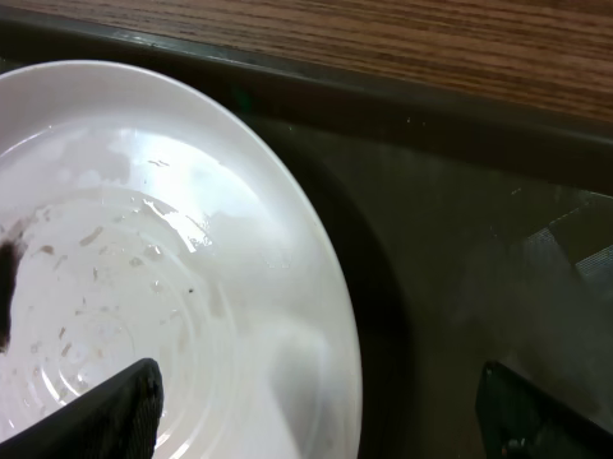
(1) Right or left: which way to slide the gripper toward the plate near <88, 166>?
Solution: The answer is left.
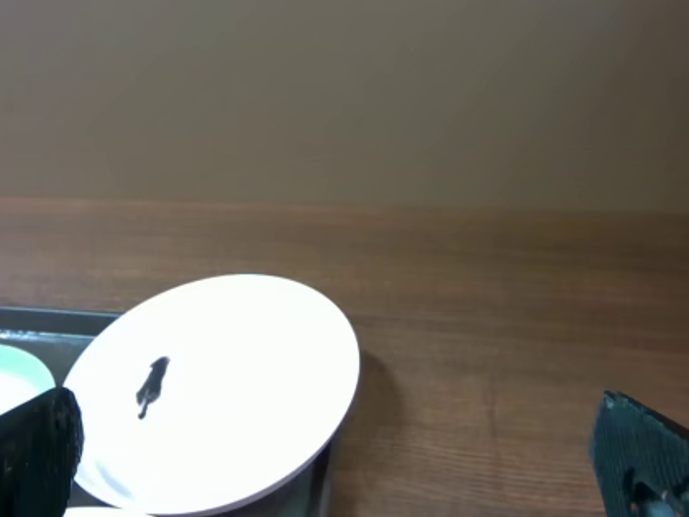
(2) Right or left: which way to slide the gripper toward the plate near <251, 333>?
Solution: The answer is left.
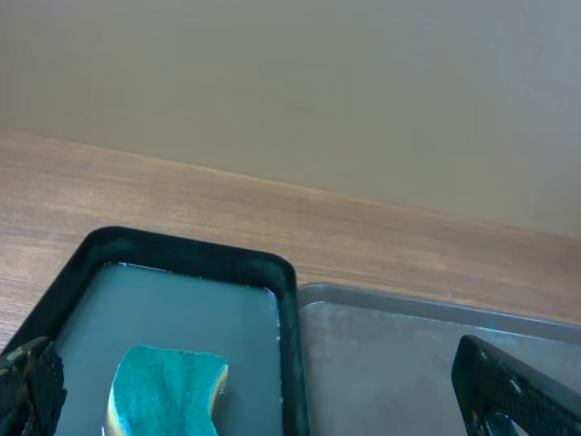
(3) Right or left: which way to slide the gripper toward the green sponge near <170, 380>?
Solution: The answer is left.
